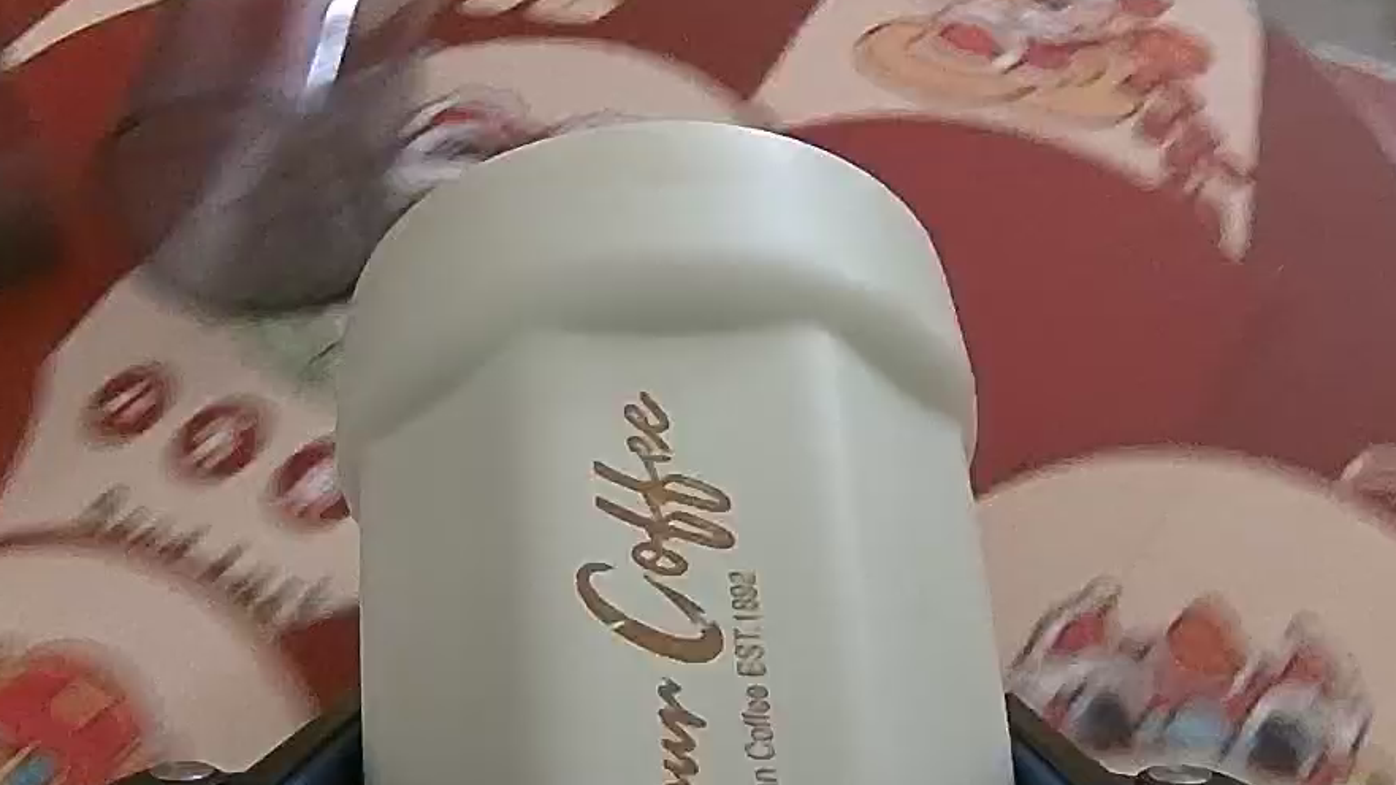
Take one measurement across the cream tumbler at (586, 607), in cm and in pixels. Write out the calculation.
Real size: about 6.4 cm
Edges: (361, 624), (982, 578)
Apparent size = sqrt((982 - 361)^2 + (624 - 578)^2) = 623 px
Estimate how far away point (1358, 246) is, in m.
0.258
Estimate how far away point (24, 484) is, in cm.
22.9
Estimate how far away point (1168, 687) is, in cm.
19.0
